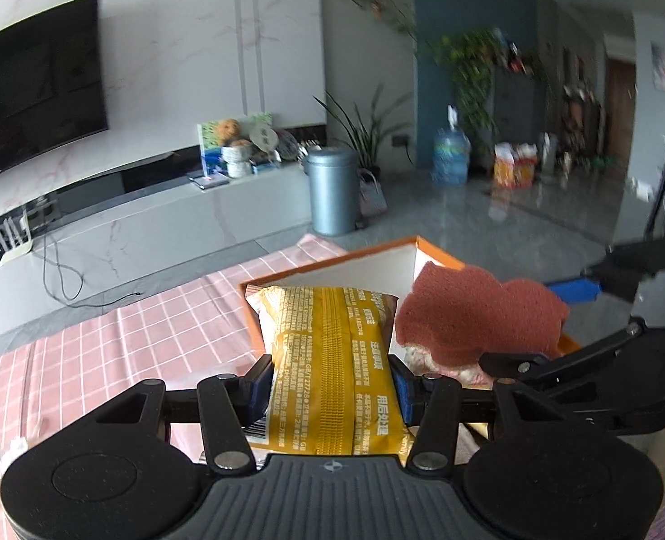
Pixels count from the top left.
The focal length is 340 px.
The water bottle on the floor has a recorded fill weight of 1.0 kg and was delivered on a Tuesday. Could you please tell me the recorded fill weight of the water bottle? The recorded fill weight of the water bottle is 1.0 kg.
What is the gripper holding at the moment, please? A yellow packet
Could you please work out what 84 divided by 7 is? 84 divided by 7 is 12.
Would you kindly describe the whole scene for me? This is a living room with a grey tiled floor, a wall-mounted television and several green plants. In the foreground, a black gripper is at work above an open box with an orange rim, beside a pink checked cloth. A blue-grey bin and a large blue water bottle stand further back.
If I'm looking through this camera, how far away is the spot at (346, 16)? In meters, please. From the look of it, the spot at (346, 16) is 1.64m from the camera.
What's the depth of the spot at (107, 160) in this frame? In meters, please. From the viewpoint of this photo, the spot at (107, 160) is 1.30m away.
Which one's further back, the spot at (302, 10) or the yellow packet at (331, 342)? For the spot at (302, 10) versus the yellow packet at (331, 342), the deeper object is the spot at (302, 10).
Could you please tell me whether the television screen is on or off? The television screen is dark, so it appears to be off.
